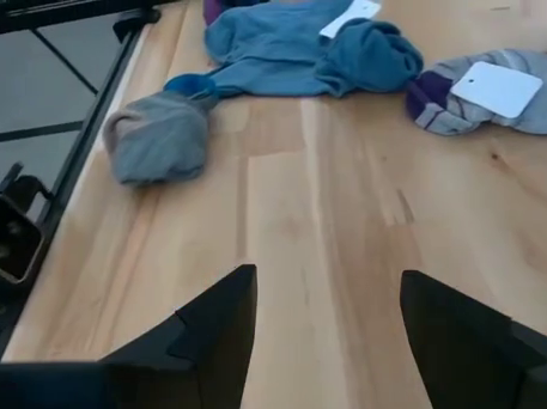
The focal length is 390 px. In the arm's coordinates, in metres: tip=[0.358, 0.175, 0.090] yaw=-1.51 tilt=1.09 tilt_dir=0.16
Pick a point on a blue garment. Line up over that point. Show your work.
Blue garment: pixel (271, 49)
Going straight down, the gripper lands at: (356, 390)
Offset right in the image: about -0.048 m
Offset up in the image: about 0.300 m
Image right, in the arm's axes = (cos(yaw), sin(yaw)) = (cos(-1.51), sin(-1.51)) = (0.061, -0.998)
Image up, in the arm's axes = (-sin(yaw), cos(yaw)) = (0.998, 0.061)
Move = offset right * image right + offset up * image up = -0.048 * (0.061, -0.998) + 0.300 * (0.998, 0.061) = (0.296, 0.066) m
New position = tip + move = (0.358, 0.175) + (0.296, 0.066) = (0.654, 0.241) m
Length of the move = sqrt(0.296^2 + 0.066^2) = 0.303 m
Lined up before the move (within 0.02 m)? 0.303 >= 0.02, so no
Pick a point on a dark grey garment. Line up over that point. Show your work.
Dark grey garment: pixel (156, 130)
Going straight down, the gripper lands at: (356, 390)
Offset right in the image: about -0.120 m
Offset up in the image: about 0.167 m
Image right, in the arm's axes = (cos(yaw), sin(yaw)) = (cos(-1.51), sin(-1.51)) = (0.061, -0.998)
Image up, in the arm's axes = (-sin(yaw), cos(yaw)) = (0.998, 0.061)
Move = offset right * image right + offset up * image up = -0.120 * (0.061, -0.998) + 0.167 * (0.998, 0.061) = (0.159, 0.130) m
New position = tip + move = (0.358, 0.175) + (0.159, 0.130) = (0.517, 0.305) m
Length of the move = sqrt(0.159^2 + 0.130^2) = 0.205 m
Lined up before the move (within 0.02 m)? 0.205 >= 0.02, so no
